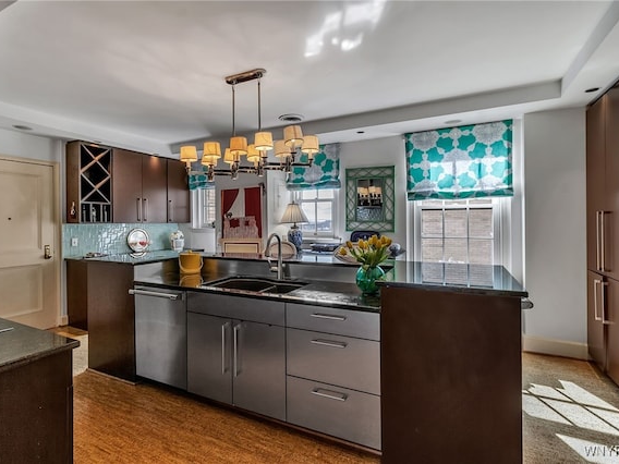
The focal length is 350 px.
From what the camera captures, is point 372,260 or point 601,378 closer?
point 372,260

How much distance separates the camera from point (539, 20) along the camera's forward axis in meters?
2.18

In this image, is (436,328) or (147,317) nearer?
(436,328)

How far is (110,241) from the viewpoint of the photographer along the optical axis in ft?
16.3

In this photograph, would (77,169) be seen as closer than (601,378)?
No

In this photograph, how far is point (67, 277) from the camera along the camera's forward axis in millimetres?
4455

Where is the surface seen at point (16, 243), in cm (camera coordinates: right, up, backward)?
(-347, -14, -400)

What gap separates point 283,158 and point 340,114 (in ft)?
4.57

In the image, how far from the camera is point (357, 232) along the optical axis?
15.3 ft

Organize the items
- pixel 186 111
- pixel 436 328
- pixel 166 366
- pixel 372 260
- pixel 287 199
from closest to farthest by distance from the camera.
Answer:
pixel 436 328
pixel 372 260
pixel 166 366
pixel 186 111
pixel 287 199

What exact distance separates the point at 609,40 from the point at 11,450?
3543 mm

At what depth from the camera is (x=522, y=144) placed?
369 cm

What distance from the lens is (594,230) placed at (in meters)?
3.19

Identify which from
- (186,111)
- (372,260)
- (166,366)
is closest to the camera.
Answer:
(372,260)

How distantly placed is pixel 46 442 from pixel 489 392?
1871 mm

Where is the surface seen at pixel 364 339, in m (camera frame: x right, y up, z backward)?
(0.30, -0.59, -1.91)

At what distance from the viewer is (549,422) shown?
2347mm

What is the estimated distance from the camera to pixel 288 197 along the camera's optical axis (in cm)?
534

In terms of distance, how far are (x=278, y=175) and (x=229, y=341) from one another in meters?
3.35

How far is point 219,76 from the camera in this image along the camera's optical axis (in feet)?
9.43

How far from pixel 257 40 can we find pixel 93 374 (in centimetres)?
303

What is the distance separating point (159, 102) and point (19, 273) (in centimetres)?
272

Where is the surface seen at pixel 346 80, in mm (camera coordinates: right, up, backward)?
(315, 1323, -3016)
